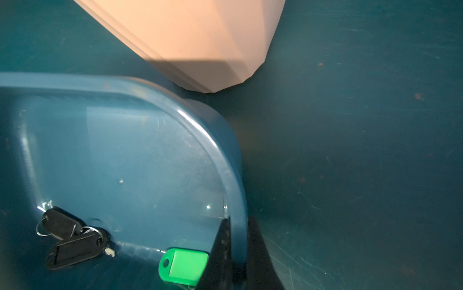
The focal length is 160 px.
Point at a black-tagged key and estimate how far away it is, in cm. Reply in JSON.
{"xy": [82, 247], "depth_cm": 15.1}
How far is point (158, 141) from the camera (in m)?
0.131
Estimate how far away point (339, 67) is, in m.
0.186
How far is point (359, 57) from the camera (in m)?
0.186
